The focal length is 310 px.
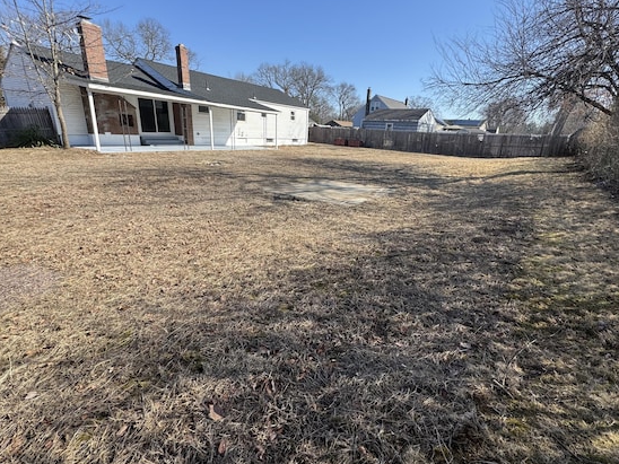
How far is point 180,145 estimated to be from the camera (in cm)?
1637

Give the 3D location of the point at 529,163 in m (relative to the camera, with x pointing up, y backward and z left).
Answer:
(3.40, -14.71, -10.79)

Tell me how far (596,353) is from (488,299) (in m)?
0.79

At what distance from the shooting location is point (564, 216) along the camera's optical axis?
16.1ft

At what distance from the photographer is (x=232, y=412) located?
163cm

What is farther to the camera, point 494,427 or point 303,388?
point 303,388

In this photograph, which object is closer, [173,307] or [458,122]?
[173,307]

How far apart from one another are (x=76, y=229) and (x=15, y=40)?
1349 cm

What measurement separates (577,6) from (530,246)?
6584mm

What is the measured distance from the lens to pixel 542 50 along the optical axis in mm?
7363

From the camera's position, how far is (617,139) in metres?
6.74

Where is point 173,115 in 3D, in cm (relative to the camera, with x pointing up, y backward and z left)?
(630, -1686, 728)

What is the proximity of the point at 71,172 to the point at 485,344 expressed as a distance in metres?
9.96

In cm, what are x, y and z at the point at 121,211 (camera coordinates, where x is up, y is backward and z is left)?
(34, -517, 304)

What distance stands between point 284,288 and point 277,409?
134 centimetres

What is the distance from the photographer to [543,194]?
6.80 meters

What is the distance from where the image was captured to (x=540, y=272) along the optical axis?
3043 mm

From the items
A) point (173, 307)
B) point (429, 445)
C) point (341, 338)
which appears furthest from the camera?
point (173, 307)

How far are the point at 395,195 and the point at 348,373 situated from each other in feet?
19.3

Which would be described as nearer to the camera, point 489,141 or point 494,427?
point 494,427

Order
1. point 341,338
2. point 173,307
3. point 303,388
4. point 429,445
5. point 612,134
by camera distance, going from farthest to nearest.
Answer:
point 612,134, point 173,307, point 341,338, point 303,388, point 429,445

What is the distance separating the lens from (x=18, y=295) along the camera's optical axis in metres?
2.79

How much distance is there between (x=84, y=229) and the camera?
170 inches
